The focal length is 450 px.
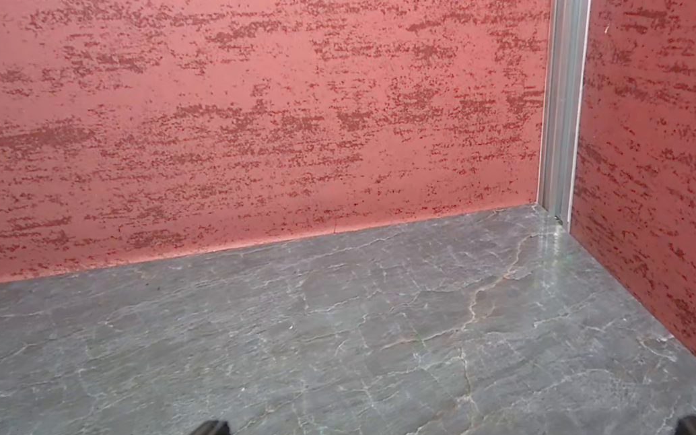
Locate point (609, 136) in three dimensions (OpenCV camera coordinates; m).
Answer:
(0.281, -0.081, 0.436)

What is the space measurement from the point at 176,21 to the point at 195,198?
16.4 cm

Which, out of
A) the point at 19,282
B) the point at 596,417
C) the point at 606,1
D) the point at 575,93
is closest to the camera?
the point at 596,417

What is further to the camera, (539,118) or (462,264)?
(539,118)

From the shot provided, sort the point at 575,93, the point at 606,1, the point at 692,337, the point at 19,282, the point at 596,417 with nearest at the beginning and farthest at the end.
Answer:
1. the point at 596,417
2. the point at 692,337
3. the point at 606,1
4. the point at 575,93
5. the point at 19,282

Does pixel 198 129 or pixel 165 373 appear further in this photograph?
pixel 198 129

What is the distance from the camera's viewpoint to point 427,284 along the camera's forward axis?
41.6 cm

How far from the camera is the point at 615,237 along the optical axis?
44.9cm

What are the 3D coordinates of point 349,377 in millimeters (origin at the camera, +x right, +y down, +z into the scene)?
(4, 106, 336)

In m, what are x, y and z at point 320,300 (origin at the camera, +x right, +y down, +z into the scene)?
(-0.020, 0.068, 0.419)

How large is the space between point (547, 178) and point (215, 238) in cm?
39.7

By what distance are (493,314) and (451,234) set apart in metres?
0.135

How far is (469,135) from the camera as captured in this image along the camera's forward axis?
0.516 meters

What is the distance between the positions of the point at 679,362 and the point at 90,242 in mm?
559

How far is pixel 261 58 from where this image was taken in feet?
1.531

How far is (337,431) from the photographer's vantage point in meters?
0.300

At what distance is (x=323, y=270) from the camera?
461mm

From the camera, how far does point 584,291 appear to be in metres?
0.374

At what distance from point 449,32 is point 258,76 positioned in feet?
0.666

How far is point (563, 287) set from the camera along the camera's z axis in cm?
38.1

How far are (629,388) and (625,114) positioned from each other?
25.5 cm

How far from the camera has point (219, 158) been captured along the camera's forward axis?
0.504m

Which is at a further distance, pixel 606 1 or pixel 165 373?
pixel 606 1
